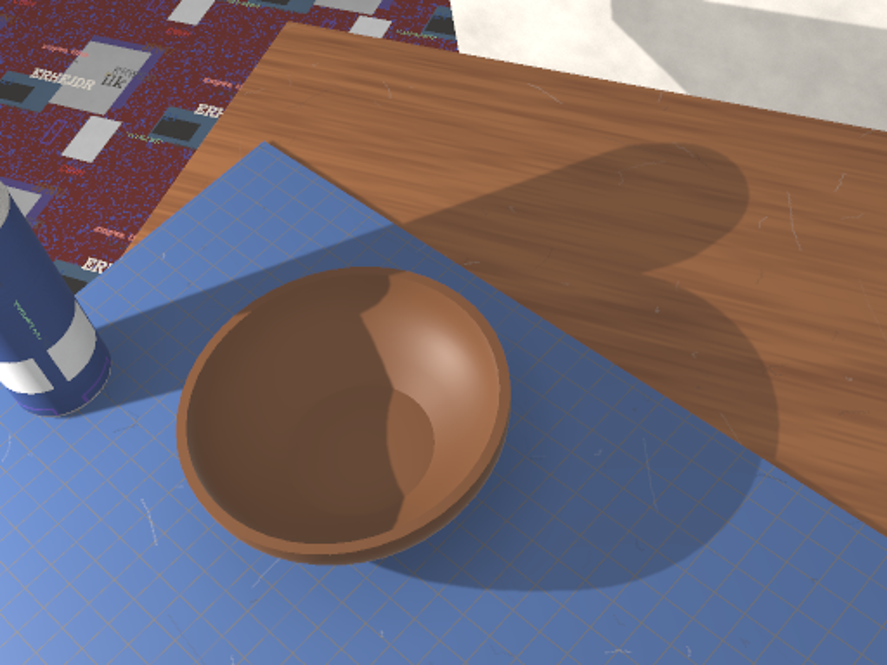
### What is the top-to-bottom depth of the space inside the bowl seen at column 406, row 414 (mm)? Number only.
44

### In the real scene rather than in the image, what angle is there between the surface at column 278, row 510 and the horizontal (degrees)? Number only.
32

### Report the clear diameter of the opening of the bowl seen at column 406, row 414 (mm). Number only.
145

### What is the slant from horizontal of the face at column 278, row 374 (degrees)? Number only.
37

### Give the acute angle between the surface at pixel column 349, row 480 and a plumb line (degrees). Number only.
90

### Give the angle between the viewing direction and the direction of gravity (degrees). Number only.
37

